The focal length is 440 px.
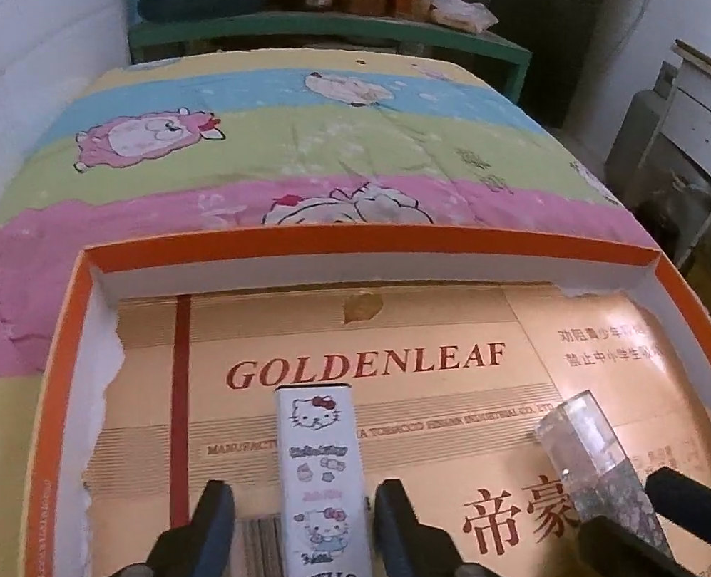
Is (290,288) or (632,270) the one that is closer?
(290,288)

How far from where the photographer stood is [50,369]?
10.6 cm

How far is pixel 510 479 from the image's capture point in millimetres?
133

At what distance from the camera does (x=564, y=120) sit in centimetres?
197.8

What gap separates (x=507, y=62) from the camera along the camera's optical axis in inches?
33.63

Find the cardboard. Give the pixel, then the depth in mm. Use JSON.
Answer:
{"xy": [456, 323], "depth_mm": 184}

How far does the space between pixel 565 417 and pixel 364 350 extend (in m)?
0.078

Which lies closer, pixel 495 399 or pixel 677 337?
pixel 495 399

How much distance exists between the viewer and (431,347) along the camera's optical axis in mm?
172

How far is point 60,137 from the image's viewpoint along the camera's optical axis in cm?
30.1

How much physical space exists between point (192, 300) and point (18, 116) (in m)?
0.283

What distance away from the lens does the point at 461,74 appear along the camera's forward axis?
1.753ft

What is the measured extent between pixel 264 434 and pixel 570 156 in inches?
15.72

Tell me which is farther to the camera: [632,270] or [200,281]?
[632,270]

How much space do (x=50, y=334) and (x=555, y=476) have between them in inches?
8.23

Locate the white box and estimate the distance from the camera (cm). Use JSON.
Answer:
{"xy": [329, 516], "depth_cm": 10.4}

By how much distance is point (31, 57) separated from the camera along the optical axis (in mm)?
280

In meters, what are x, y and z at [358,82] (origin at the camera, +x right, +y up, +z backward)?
(0.008, 0.215, -0.420)

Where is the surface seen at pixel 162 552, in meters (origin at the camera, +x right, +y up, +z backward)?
(-0.041, -0.056, -0.075)

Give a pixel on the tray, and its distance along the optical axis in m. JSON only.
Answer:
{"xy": [370, 236], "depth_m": 0.177}
